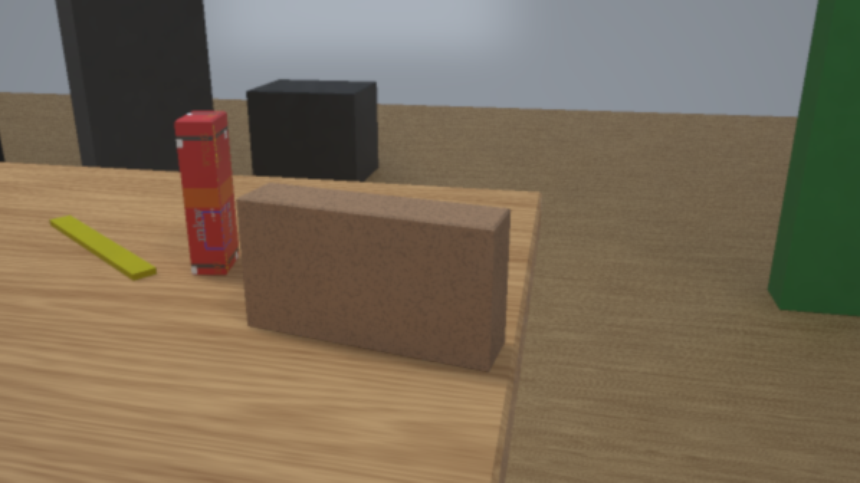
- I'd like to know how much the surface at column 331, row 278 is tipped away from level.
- Approximately 90°
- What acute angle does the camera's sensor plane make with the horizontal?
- Approximately 69°
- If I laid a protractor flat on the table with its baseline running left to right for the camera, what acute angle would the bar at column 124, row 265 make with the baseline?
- Approximately 44°
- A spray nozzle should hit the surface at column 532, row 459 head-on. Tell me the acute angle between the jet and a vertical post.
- Approximately 0°
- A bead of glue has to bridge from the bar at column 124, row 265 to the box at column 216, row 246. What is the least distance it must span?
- Approximately 18 millimetres
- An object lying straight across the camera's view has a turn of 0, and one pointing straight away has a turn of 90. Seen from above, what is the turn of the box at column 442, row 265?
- Approximately 20°
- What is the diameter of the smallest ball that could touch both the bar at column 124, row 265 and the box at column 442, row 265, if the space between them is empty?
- Approximately 72 millimetres
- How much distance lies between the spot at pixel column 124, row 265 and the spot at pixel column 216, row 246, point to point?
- Approximately 49 millimetres
